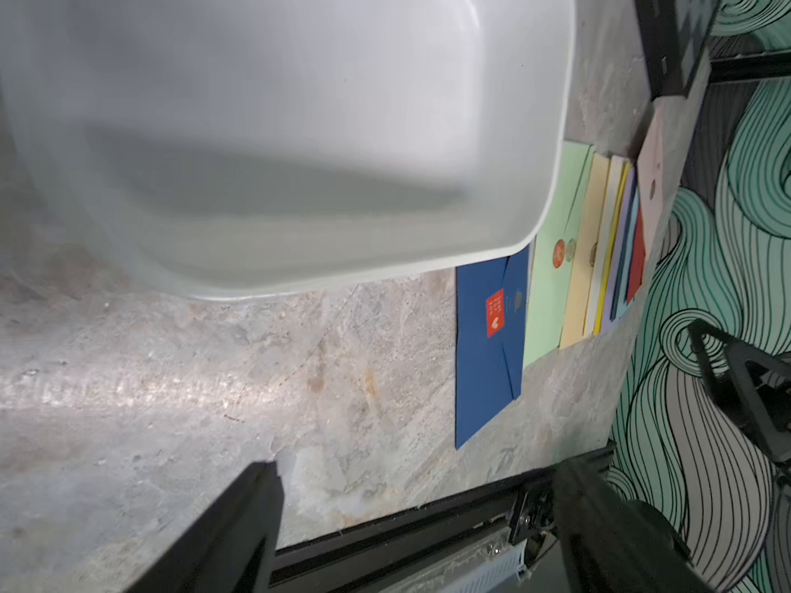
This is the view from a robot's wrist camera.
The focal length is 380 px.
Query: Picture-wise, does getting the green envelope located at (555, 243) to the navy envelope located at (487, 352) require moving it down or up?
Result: down
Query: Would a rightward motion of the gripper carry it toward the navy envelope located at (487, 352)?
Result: Yes.
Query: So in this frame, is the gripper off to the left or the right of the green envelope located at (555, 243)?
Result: left
